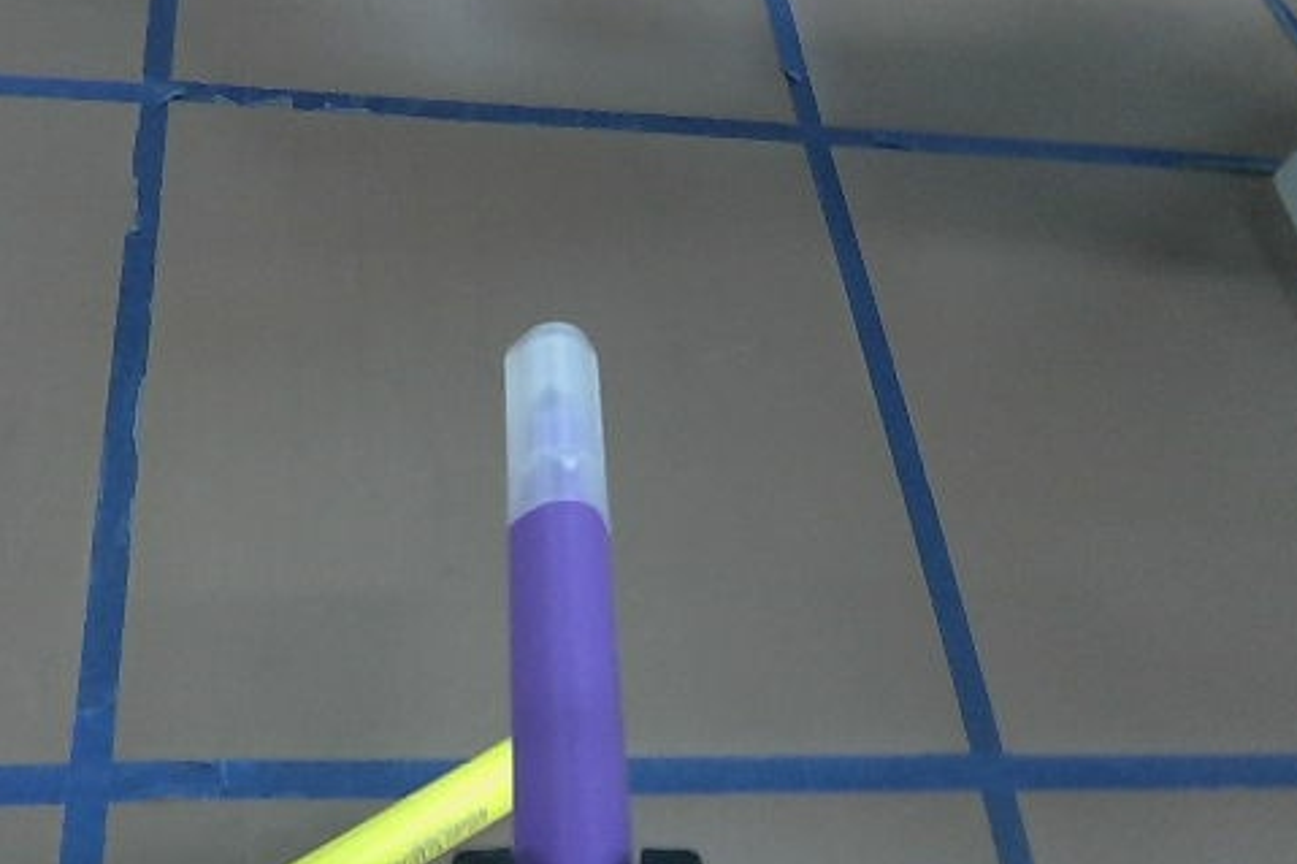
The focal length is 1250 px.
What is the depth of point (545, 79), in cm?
46.9
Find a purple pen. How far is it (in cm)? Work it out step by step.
Position in the image: (569, 754)
Edges: (513, 727), (621, 723)
Size in the image = √((621 - 513)² + (727 - 723)²) = 108 px
Physical size ≈ 1.4 cm
Distance = focal length · physical size / size in the image = 1250 · 1.4 / 108 = 16.2 cm
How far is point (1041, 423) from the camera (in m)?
0.423
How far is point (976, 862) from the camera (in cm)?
33.9
